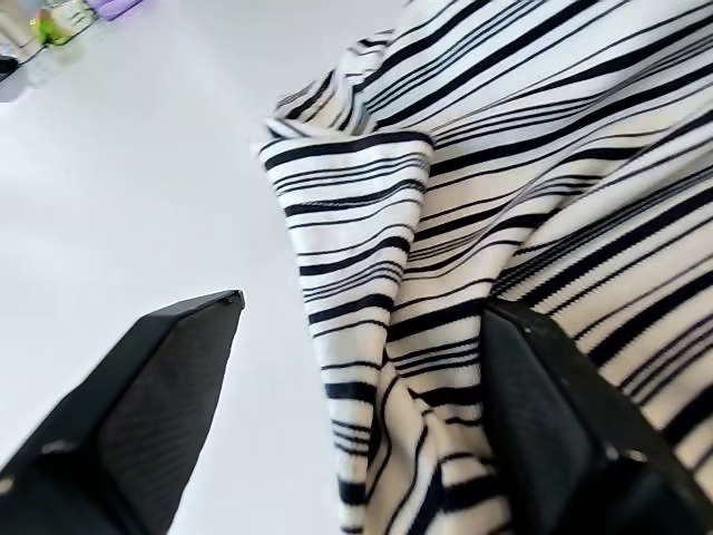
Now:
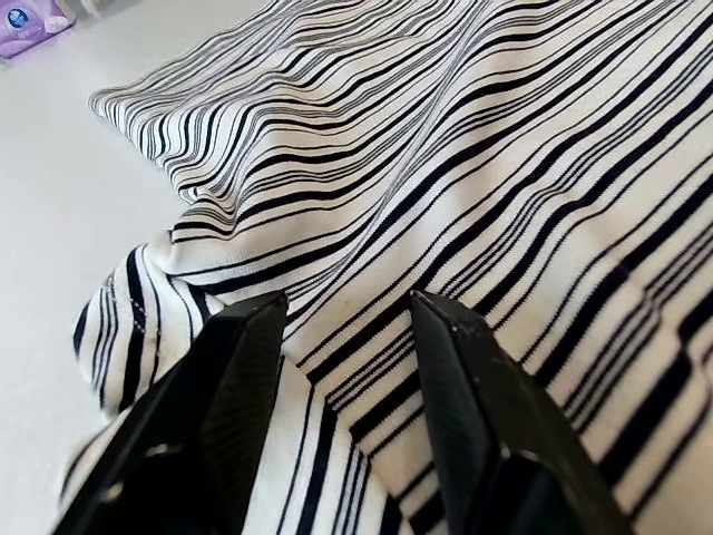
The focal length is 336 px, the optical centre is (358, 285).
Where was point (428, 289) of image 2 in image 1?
moved
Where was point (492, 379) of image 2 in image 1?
on the gripper
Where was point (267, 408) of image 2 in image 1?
on the gripper
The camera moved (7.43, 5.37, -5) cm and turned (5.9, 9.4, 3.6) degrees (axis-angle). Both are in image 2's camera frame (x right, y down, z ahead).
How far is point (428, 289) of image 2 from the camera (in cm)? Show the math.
In image 1: it moved, so can't triangulate
Estimated depth ≈ 10.5 cm
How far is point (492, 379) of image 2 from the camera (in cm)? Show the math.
In image 1: it moves with the camera, so can't triangulate
Estimated depth ≈ 6.0 cm
